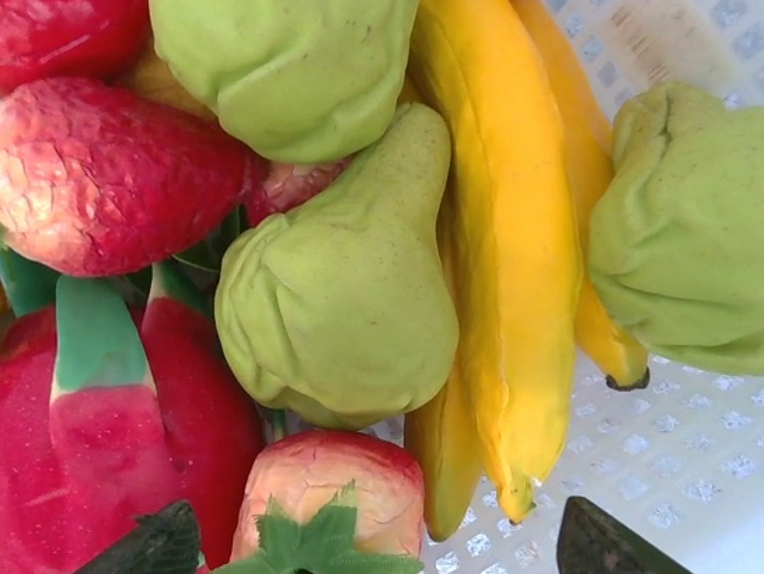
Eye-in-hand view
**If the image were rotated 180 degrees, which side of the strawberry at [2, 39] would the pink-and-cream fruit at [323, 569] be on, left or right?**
left

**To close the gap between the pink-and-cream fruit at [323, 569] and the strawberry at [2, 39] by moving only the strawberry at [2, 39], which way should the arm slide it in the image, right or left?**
right

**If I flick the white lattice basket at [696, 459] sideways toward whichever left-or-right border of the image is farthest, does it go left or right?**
left

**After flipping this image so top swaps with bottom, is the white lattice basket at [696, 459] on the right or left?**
right

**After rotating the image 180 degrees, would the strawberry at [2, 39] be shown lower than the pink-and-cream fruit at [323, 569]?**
yes

